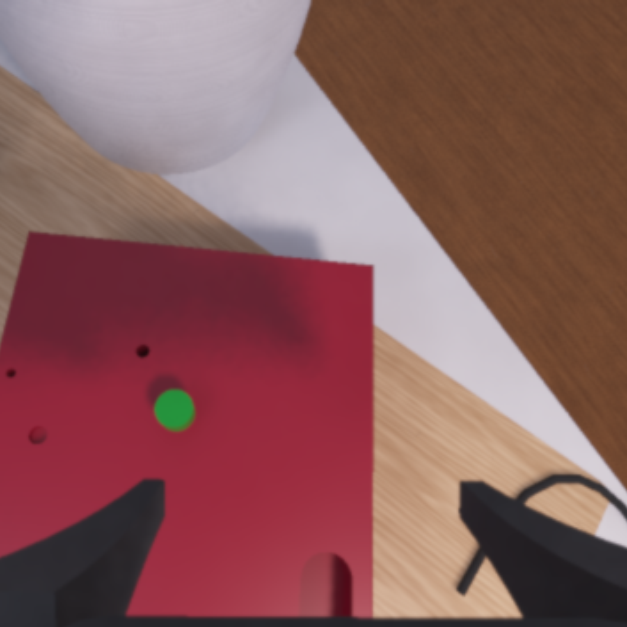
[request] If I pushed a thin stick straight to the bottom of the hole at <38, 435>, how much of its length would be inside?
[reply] 0.4 cm
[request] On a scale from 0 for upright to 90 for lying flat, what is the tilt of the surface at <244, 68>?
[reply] 5°
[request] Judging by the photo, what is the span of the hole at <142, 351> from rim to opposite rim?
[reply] 0.7 cm
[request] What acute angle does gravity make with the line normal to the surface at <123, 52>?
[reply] 88°
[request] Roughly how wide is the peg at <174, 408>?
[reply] 1.7 cm
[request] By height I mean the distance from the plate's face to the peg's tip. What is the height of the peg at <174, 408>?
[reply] 1.4 cm
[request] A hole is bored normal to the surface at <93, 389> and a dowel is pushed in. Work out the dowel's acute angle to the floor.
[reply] 90°
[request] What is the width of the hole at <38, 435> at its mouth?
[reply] 0.8 cm
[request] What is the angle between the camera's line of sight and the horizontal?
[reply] 68°
